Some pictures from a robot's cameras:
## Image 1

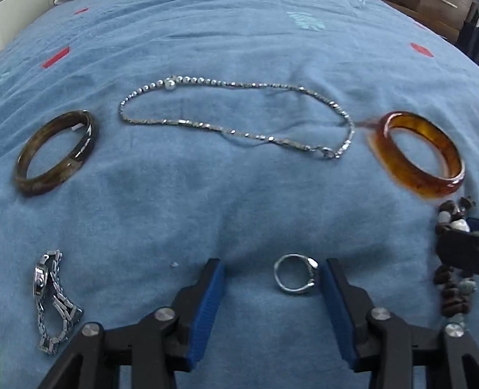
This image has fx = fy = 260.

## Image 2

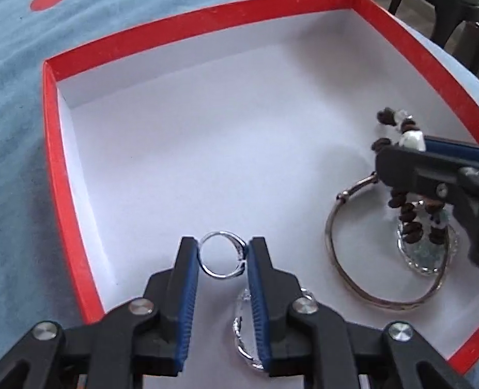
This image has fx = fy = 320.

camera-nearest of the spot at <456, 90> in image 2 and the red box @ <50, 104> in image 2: red box @ <50, 104> in image 2
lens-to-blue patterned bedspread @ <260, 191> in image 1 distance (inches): 5.1
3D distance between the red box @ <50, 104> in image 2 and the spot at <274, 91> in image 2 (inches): 4.8
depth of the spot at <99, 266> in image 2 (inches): 4.6
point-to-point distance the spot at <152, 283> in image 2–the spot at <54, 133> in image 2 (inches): 2.9
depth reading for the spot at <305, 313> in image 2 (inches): 3.1
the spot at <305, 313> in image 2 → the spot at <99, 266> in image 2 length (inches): 3.3
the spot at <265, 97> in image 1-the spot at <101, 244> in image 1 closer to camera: spot at <101, 244> in image 1
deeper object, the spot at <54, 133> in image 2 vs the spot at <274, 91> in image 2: spot at <274, 91> in image 2
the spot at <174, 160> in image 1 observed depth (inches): 5.5
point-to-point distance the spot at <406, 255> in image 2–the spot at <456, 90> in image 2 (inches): 3.9
